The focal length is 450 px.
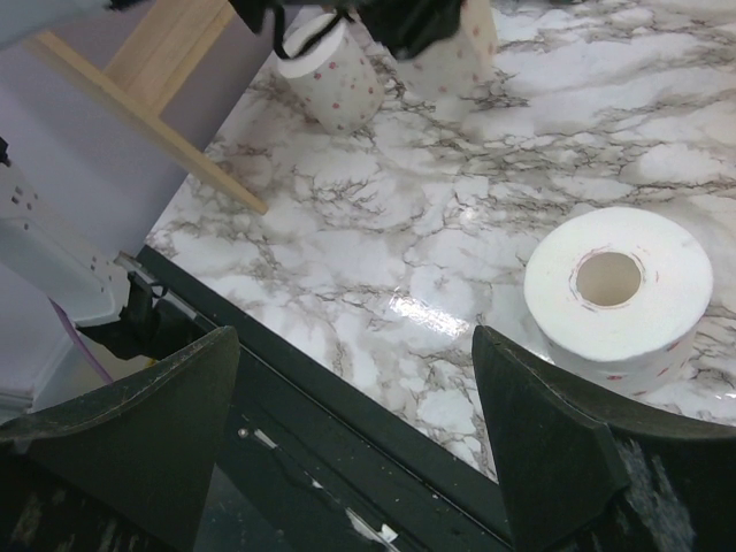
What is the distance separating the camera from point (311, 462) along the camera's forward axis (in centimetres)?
46.8

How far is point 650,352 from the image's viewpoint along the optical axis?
26.5 centimetres

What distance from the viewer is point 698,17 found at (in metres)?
0.466

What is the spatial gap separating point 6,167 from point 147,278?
0.407m

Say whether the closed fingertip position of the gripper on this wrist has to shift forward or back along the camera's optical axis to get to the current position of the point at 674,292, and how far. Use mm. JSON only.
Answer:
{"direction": "forward", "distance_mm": 122}

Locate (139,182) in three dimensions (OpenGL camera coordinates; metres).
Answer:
(-0.412, 0.171, -0.797)

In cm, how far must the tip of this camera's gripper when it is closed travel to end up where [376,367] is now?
33.7

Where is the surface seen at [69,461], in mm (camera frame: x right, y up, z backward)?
(-44, -27, -66)

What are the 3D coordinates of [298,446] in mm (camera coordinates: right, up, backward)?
(-78, -181, -484)

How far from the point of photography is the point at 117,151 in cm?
75.2

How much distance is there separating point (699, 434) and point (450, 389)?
0.382 meters

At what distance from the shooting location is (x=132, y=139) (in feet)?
2.498

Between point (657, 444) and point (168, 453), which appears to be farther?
point (168, 453)

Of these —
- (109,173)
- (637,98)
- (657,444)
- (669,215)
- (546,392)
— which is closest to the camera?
(657,444)

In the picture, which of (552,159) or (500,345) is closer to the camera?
(500,345)

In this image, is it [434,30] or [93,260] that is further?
[93,260]

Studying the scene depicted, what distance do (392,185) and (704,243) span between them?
1.088 feet

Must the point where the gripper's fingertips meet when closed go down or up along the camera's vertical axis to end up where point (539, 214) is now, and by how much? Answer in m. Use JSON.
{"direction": "up", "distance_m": 0.085}

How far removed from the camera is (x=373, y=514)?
16.45 inches

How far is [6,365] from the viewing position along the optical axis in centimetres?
74.6

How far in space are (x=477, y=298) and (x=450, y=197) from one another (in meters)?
0.132

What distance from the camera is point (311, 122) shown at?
70.5cm

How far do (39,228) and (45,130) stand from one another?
1.242ft

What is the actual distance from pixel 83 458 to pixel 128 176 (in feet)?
2.725

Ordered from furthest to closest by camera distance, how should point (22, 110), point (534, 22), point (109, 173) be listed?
point (109, 173) > point (22, 110) > point (534, 22)

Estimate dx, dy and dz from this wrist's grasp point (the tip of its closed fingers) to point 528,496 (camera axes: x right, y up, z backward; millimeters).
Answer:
(40, -28, 51)

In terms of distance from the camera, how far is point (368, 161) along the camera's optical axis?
0.609 m
